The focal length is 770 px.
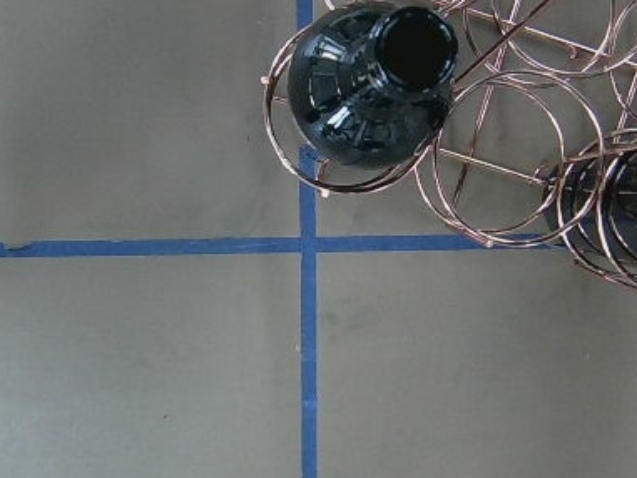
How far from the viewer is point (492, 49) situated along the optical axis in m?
0.475

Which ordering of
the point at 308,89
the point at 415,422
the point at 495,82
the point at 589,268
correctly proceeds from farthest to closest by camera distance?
the point at 415,422 > the point at 589,268 > the point at 495,82 > the point at 308,89

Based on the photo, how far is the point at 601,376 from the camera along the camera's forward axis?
0.507m

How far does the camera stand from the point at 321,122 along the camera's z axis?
0.321 metres

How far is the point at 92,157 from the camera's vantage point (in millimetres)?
480

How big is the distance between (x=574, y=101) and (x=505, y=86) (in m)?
0.046

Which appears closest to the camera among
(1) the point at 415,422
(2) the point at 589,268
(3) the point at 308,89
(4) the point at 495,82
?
(3) the point at 308,89

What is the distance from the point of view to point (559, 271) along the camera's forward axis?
49.9 centimetres

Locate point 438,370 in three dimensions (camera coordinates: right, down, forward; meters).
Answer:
(0.078, 0.085, 0.502)

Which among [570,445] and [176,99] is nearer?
[176,99]

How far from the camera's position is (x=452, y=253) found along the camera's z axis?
1.624ft

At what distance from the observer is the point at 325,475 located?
0.506 meters

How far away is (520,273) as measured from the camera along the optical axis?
498mm

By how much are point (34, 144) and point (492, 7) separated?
11.66 inches

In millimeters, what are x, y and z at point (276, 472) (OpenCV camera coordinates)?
(-27, 151, 505)

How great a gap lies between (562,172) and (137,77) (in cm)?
26.1

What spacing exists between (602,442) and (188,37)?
0.374 metres

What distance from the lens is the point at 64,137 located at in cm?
47.8

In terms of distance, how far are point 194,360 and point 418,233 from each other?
0.164m

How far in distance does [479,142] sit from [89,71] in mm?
247

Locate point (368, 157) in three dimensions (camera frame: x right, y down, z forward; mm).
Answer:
(21, -35, 330)

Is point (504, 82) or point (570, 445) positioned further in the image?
point (570, 445)

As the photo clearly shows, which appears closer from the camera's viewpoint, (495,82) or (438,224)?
(495,82)
